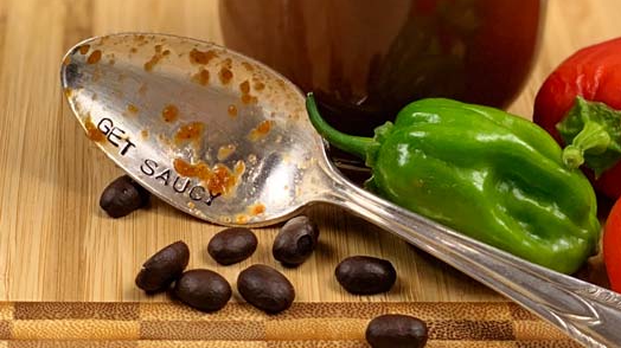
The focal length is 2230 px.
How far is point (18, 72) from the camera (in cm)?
49.8
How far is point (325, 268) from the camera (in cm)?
44.6
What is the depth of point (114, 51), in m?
0.46
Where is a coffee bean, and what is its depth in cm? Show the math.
Pixel: (365, 275)
Endpoints: (334, 272), (397, 276)
Apparent span = √((397 − 334)² + (276 − 272)²) = 63 px
Real span ≈ 1.2 cm
Distance = focal length × real span / apparent span = 2230 × 1.2 / 63 = 42.5 cm
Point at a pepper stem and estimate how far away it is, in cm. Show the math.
Pixel: (593, 136)
Endpoints: (576, 96), (607, 168)
Apparent span = √((607 − 576)² + (168 − 96)²) = 78 px
Real span ≈ 1.6 cm
Distance = focal length × real span / apparent span = 2230 × 1.6 / 78 = 45.7 cm
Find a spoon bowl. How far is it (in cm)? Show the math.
Pixel: (197, 127)
Endpoints: (66, 58), (327, 188)
Apparent span = √((327 − 66)² + (188 − 58)²) = 292 px
Real span ≈ 6.0 cm
Distance = focal length × real span / apparent span = 2230 × 6.0 / 292 = 45.8 cm
